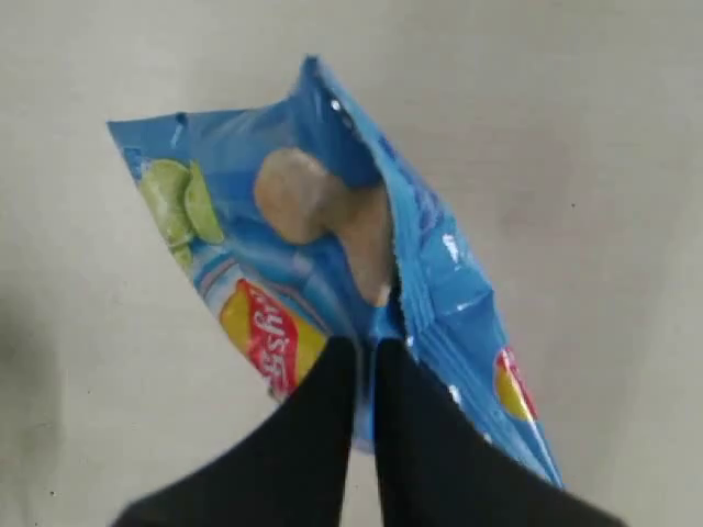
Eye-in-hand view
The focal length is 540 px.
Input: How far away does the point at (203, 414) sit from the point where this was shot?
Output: about 10.4 inches
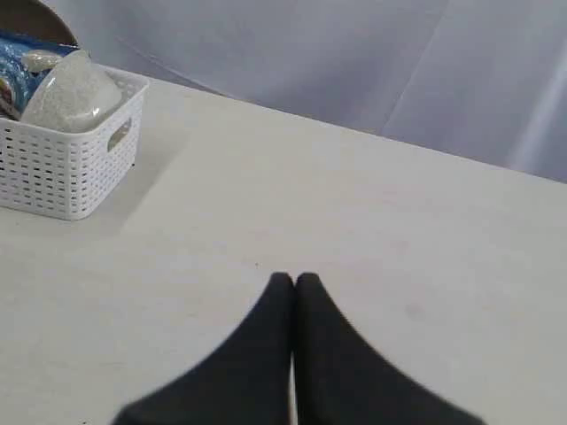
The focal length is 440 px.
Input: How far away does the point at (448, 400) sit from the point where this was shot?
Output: about 12.5 inches
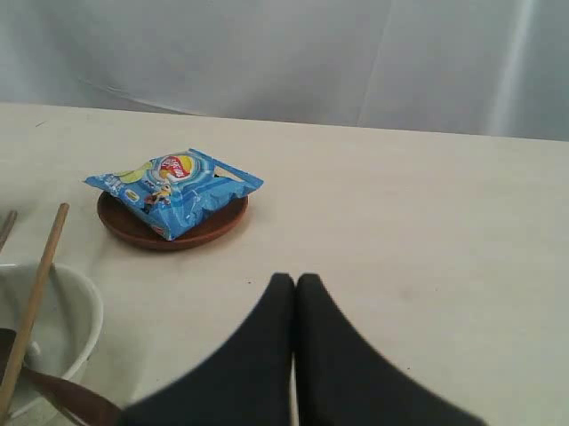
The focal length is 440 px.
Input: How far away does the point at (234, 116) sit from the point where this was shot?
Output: about 38.9 inches
